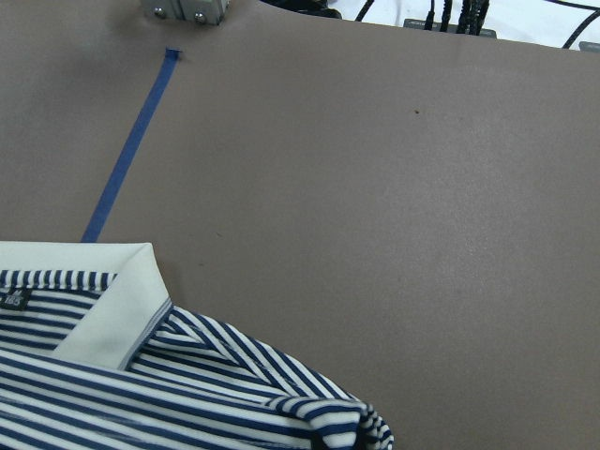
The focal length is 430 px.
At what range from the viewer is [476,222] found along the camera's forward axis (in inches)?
10.37

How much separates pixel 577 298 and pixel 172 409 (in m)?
0.227

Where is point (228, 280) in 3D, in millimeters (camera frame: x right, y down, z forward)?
(-43, 33, 254)

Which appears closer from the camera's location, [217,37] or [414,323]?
[414,323]

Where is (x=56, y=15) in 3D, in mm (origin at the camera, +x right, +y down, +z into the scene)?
(-197, -168, 347)

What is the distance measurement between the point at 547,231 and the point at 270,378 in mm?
184

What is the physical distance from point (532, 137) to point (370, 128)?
4.22 inches

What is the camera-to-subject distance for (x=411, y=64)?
0.317m

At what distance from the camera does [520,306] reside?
24.2cm

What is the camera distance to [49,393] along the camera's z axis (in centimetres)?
22.3

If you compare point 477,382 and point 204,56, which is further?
point 204,56

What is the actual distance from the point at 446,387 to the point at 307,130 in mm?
179

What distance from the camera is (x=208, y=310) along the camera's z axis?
0.247 metres

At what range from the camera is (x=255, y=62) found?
32.0 centimetres

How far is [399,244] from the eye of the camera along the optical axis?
0.259 m

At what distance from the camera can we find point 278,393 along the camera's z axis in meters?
0.223

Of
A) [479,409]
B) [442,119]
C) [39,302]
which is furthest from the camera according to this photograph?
[442,119]

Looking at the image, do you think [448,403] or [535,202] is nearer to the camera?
[448,403]

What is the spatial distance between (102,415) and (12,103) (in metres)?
0.233

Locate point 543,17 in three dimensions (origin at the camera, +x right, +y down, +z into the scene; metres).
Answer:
(0.215, -0.183, 0.383)

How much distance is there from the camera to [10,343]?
23.9 cm

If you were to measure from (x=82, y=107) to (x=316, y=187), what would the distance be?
0.178 metres

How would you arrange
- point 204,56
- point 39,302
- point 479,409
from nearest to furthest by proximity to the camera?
point 479,409
point 39,302
point 204,56
